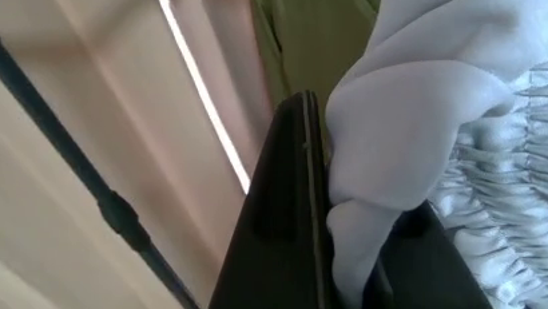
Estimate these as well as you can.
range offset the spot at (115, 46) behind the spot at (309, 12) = 7.4 cm
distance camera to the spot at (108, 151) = 65.4 cm
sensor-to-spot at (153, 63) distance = 54.9 cm
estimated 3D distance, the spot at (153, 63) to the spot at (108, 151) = 17.7 cm
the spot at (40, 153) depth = 59.5 cm
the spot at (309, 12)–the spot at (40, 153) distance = 40.6 cm
